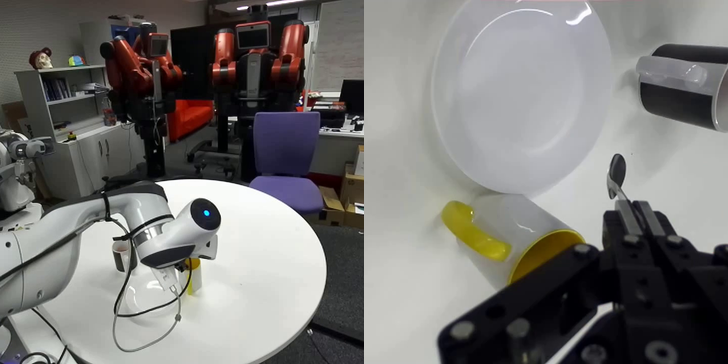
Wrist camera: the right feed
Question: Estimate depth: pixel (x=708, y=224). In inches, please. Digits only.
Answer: 26.3

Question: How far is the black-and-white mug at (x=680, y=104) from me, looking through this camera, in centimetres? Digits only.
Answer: 37.0

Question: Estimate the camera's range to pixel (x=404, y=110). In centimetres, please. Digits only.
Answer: 26.6

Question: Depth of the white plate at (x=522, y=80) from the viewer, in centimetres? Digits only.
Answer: 31.0

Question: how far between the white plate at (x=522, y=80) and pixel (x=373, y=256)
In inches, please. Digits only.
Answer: 7.6

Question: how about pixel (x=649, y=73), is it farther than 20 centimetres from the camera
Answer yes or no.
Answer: yes

